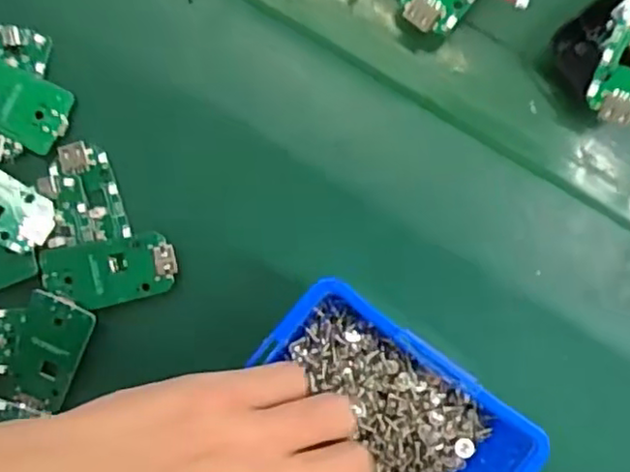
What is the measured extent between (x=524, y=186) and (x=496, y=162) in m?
0.017

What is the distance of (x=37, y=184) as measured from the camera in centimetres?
31.5

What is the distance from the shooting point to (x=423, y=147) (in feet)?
1.039

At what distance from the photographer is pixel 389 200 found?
0.312 metres

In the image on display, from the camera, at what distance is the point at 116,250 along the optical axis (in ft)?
1.041

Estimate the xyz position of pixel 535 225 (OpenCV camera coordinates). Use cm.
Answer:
(10.3, -0.5, 31.4)

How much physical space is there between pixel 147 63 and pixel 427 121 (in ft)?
0.449

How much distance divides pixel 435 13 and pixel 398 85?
0.130 feet

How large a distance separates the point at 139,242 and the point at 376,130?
123 millimetres

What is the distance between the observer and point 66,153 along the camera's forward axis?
31.4 cm

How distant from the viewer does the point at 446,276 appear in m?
0.310

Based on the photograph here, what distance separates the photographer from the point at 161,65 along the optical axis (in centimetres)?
32.0

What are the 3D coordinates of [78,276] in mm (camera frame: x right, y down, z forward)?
(-111, 19, 313)

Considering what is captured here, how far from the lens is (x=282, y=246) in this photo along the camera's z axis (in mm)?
312

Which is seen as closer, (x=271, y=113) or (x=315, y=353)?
(x=315, y=353)

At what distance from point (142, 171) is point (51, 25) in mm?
85

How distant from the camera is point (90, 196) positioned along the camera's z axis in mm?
317

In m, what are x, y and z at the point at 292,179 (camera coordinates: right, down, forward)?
(-0.010, -0.027, 0.314)

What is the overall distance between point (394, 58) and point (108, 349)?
0.640 feet

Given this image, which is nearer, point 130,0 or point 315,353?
point 315,353

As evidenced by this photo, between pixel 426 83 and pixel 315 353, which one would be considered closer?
pixel 315 353
